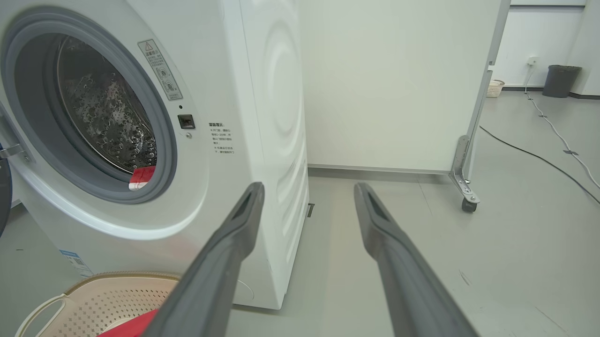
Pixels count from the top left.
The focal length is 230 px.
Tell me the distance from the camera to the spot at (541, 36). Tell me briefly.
Maybe 97.1 inches.
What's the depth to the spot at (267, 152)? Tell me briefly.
Roughly 16.0 inches from the viewpoint.
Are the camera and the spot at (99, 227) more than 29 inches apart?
No
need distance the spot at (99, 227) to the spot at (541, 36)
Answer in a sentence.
They're about 165.8 inches apart.
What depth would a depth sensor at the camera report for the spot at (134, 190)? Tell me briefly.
Somewhere near 17.1 inches.
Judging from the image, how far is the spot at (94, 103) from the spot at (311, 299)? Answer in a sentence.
They're about 25.9 inches apart.
